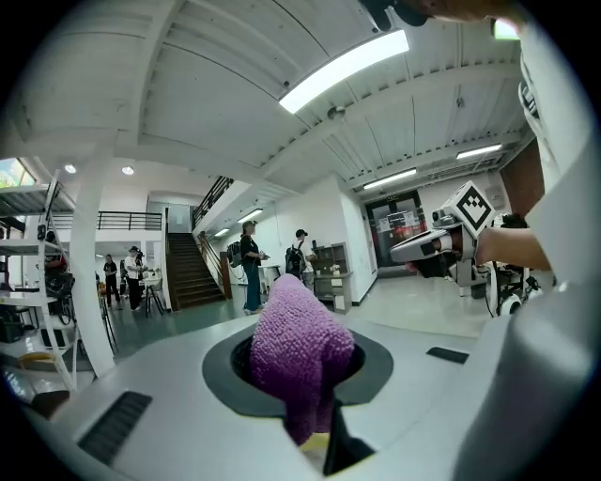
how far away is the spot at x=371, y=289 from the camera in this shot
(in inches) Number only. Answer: 130.6
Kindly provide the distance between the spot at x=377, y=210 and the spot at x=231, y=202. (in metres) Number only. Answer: 4.768
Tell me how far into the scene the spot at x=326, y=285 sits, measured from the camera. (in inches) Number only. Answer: 114.7
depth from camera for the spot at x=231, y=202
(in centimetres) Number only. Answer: 308.2
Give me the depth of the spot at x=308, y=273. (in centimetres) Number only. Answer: 249.8
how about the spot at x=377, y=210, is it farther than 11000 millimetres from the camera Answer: Nope.
